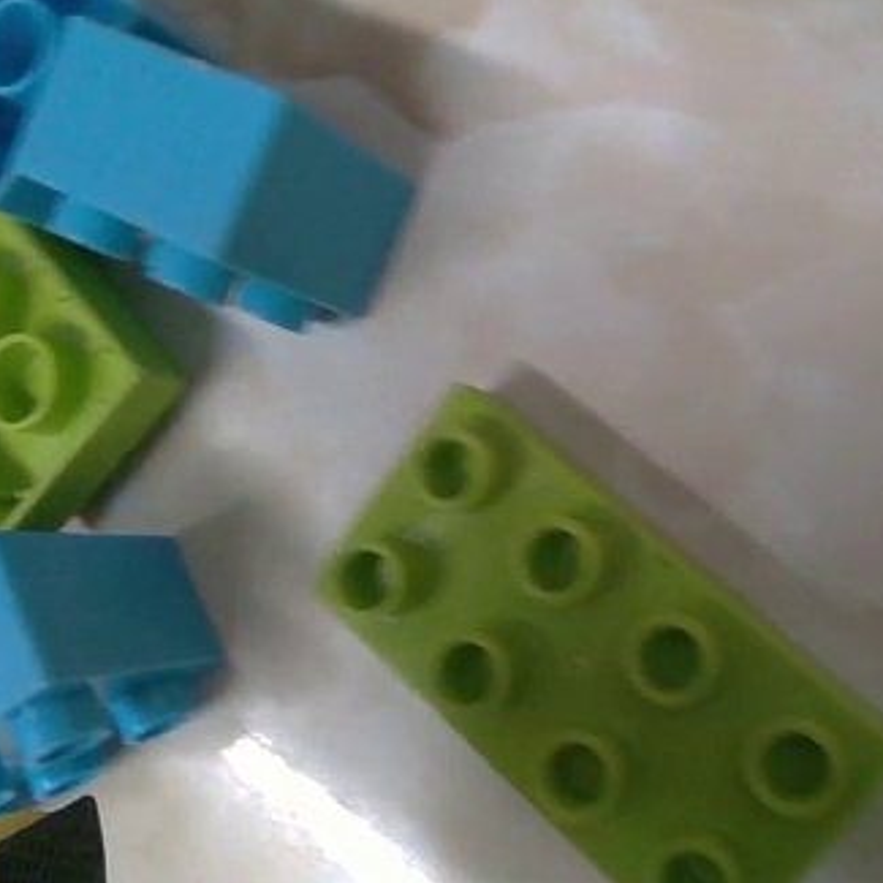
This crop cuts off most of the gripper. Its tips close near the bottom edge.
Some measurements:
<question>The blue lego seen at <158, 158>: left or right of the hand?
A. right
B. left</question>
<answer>B</answer>
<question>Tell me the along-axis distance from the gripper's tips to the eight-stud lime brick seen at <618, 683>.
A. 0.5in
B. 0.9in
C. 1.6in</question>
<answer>B</answer>
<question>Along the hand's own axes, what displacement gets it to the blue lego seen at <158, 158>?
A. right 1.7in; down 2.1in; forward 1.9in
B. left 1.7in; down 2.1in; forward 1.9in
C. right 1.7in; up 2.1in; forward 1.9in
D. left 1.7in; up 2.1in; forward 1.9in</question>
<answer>D</answer>
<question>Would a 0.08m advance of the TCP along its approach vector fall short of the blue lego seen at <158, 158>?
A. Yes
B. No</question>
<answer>B</answer>
